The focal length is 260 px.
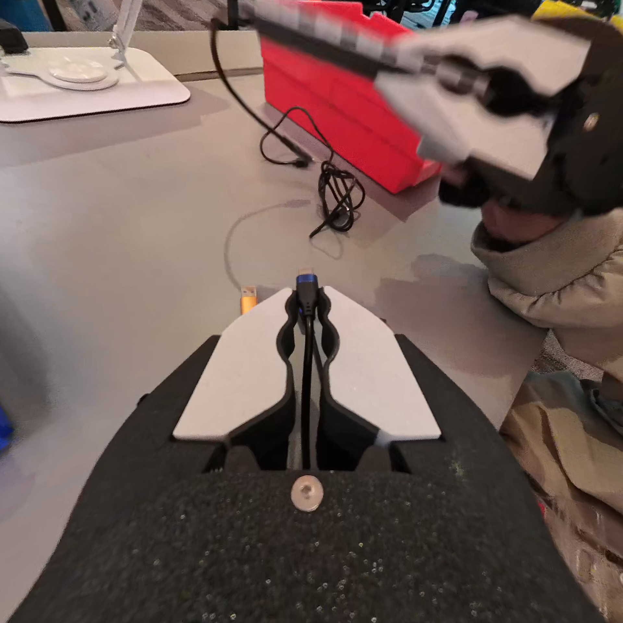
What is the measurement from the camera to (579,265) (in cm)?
20.8

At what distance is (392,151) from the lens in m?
0.308

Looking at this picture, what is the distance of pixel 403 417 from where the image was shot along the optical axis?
67mm

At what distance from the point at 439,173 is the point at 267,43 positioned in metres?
0.294

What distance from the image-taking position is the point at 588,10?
1.587 meters

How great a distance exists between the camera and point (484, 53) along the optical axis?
131 mm

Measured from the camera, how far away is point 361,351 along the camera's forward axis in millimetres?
87

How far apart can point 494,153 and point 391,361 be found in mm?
138

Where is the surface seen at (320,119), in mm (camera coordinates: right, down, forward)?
(12, -261, 354)

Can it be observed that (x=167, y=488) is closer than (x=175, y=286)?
Yes

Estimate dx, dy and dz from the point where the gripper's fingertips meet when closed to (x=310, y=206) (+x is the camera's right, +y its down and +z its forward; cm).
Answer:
(0.1, -11.2, 15.9)

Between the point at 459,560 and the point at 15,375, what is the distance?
24.0cm

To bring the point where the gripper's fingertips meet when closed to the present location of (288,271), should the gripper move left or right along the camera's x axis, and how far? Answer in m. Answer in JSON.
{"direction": "left", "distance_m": 0.021}

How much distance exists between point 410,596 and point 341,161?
16.20 inches

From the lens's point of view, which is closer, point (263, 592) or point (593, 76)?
point (263, 592)

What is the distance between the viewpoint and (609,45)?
13.3 centimetres

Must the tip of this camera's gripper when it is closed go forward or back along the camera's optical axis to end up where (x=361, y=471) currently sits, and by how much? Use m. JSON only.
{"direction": "back", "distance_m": 0.088}

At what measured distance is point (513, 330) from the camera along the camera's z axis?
0.872ft

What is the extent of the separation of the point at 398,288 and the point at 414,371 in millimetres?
198

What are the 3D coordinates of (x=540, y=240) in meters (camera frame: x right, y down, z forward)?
(0.185, -0.057, 0.211)

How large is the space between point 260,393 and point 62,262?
0.769ft

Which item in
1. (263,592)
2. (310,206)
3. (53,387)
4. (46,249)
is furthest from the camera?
(310,206)

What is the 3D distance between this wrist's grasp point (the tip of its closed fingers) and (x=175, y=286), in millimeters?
133

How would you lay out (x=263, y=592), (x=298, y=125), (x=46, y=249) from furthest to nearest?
(x=298, y=125), (x=46, y=249), (x=263, y=592)

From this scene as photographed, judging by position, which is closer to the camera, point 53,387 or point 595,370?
point 53,387

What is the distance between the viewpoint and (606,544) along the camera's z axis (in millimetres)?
174

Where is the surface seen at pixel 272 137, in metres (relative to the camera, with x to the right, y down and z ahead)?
(-0.054, -0.240, 0.361)
